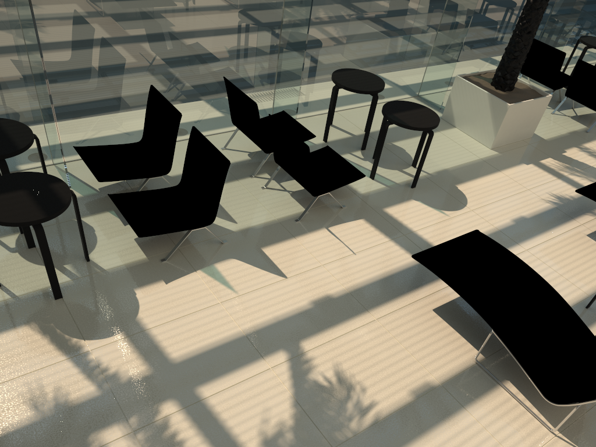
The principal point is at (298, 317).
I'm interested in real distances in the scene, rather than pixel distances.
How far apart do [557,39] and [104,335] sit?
364 inches

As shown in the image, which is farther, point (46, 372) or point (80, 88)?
point (80, 88)

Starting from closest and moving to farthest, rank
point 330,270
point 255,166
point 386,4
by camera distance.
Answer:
point 330,270, point 255,166, point 386,4

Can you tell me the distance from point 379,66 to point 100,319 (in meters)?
5.59

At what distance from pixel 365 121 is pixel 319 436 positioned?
5253mm

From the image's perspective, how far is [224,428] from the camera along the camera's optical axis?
3609 millimetres

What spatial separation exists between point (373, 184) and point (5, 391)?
449 centimetres

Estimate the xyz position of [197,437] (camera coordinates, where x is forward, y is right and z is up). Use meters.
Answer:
(3.53, -0.70, -0.83)

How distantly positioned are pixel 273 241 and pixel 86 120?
243cm

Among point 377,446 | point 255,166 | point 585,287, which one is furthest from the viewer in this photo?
point 255,166

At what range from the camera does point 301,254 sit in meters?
5.06

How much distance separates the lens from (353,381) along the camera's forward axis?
4054 mm

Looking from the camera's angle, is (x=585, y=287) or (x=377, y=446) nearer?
(x=377, y=446)

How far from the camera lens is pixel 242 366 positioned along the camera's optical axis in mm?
4005

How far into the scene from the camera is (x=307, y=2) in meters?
5.52

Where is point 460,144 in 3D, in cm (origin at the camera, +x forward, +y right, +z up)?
(724, 232, 247)

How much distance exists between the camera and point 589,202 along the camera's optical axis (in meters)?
6.59

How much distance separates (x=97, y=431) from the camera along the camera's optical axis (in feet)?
11.3

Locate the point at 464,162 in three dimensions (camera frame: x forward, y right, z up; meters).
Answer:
(6.88, 2.25, 2.10)

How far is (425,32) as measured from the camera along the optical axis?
7408 mm

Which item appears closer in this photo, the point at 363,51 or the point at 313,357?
the point at 313,357

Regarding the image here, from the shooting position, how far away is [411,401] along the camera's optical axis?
4.00 m

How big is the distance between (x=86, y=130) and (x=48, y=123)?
526 mm
